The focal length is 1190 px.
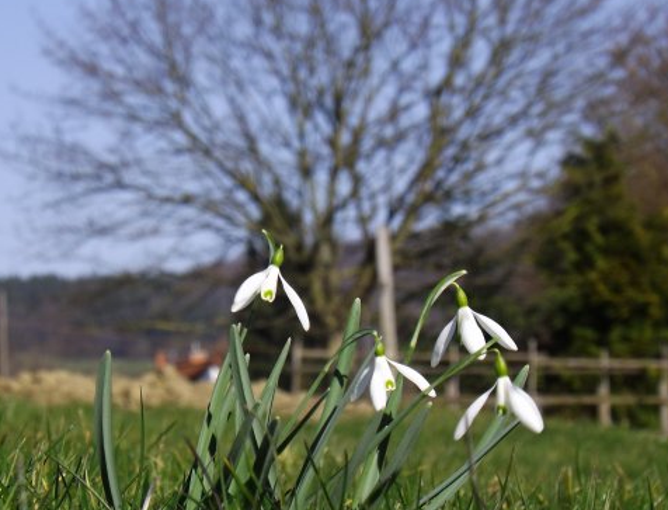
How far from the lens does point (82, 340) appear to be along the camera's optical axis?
29.1 meters

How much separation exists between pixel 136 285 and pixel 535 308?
24.1 feet

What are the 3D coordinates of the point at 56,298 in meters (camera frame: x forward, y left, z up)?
(21.91, 5.10, -0.80)

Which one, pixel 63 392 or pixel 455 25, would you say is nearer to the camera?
pixel 63 392

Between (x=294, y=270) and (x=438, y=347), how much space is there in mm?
19894

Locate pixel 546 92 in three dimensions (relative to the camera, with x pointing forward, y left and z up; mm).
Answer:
(20642, -3657, 2797)

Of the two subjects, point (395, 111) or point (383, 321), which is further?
point (395, 111)

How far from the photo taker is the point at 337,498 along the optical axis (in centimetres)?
222

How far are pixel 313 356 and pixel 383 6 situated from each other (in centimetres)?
606

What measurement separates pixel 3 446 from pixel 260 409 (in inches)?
43.0

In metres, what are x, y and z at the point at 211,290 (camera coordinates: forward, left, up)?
(21.59, 2.22, -0.64)

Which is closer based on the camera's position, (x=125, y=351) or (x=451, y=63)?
(x=451, y=63)

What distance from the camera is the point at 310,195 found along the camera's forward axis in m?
21.2

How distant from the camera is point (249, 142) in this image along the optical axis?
2053cm

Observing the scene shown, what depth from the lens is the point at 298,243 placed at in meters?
21.6

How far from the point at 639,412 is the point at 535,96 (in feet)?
18.5

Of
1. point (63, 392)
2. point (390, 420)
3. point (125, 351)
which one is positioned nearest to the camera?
point (390, 420)

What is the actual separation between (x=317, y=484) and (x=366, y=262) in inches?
784

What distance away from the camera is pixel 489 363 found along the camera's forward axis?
22.7 m

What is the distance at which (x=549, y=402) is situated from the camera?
19641mm

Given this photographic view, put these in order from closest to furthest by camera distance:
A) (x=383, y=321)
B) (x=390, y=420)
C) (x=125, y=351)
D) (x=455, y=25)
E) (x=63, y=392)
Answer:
(x=390, y=420) < (x=63, y=392) < (x=383, y=321) < (x=455, y=25) < (x=125, y=351)

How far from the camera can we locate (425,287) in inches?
848

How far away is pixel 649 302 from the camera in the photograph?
67.1ft
